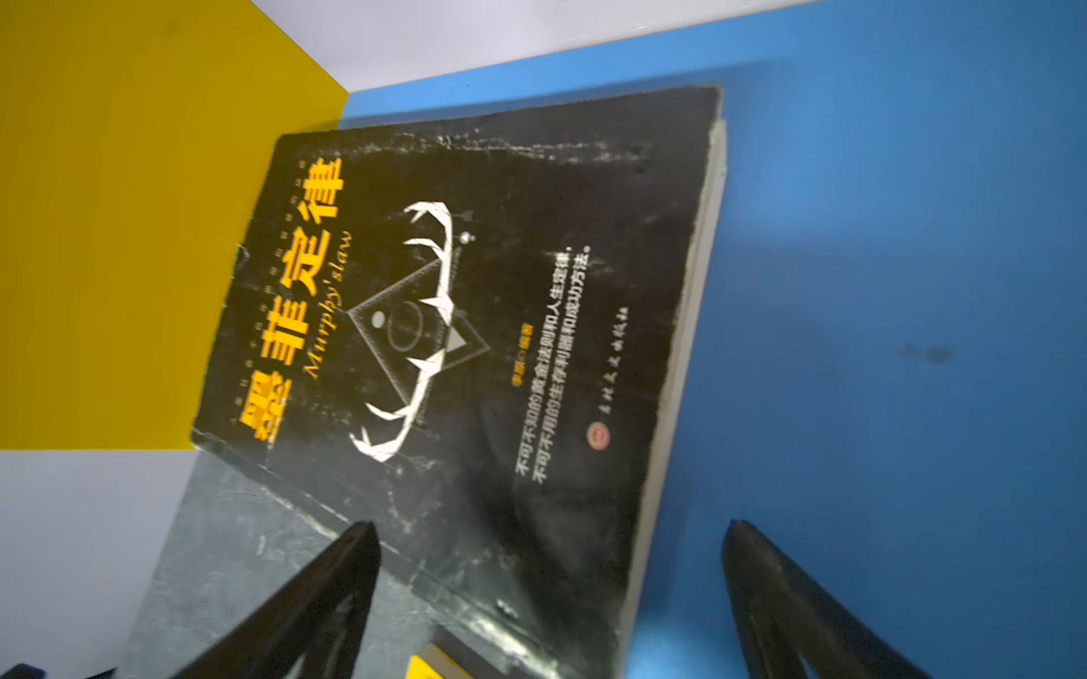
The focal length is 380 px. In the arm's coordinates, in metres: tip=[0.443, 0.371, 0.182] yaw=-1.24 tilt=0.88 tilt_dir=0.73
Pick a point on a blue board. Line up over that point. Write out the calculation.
Blue board: pixel (885, 413)
Where the gripper would land: (555, 539)
Offset right in the picture ≈ 0.081 m
Offset up in the picture ≈ 0.028 m
Picture right, in the arm's axes = (cos(yaw), sin(yaw)) = (cos(-1.24), sin(-1.24)) = (0.325, -0.946)
Picture up, in the arm's axes = (-sin(yaw), cos(yaw)) = (0.946, 0.325)
Move = offset right * picture right + offset up * picture up = 0.081 * (0.325, -0.946) + 0.028 * (0.946, 0.325) = (0.053, -0.068) m
New position = tip + move = (0.443, 0.371) + (0.053, -0.068) = (0.496, 0.303) m
Distance to move = sqrt(0.053^2 + (-0.068)^2) = 0.086 m
Already lined up (within 0.02 m)? 0.086 >= 0.02, so no
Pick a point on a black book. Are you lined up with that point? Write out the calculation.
Black book: pixel (447, 364)
Where the gripper would land: (555, 539)
Offset right in the picture ≈ -0.038 m
Offset up in the picture ≈ 0.048 m
Picture right, in the arm's axes = (cos(yaw), sin(yaw)) = (cos(-1.24), sin(-1.24)) = (0.325, -0.946)
Picture up, in the arm's axes = (-sin(yaw), cos(yaw)) = (0.946, 0.325)
Move = offset right * picture right + offset up * picture up = -0.038 * (0.325, -0.946) + 0.048 * (0.946, 0.325) = (0.033, 0.052) m
New position = tip + move = (0.443, 0.371) + (0.033, 0.052) = (0.476, 0.423) m
Distance to move = sqrt(0.033^2 + 0.052^2) = 0.062 m
Lined up (within 0.02 m)? 0.062 >= 0.02, so no
